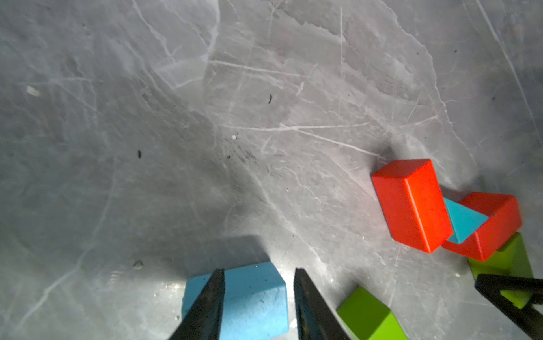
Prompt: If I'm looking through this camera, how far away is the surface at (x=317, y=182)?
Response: The camera is 14.6 centimetres from the surface at (x=317, y=182).

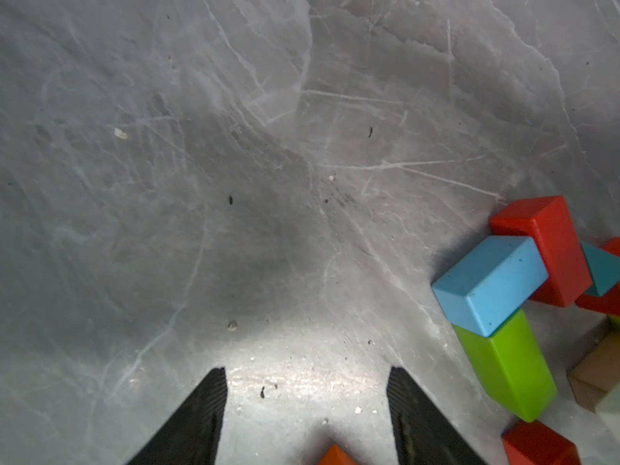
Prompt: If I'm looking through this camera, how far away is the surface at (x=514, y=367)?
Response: The camera is 14.8 centimetres from the surface at (x=514, y=367).

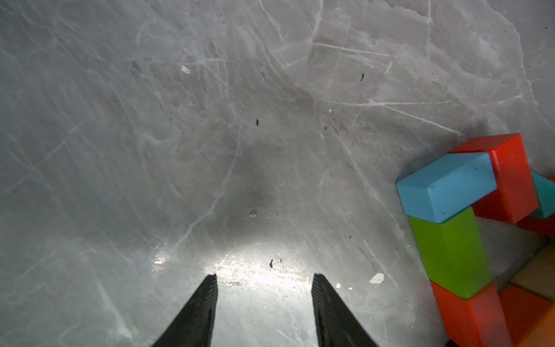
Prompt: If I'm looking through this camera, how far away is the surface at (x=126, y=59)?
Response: The camera is 12.5 centimetres from the surface at (x=126, y=59).

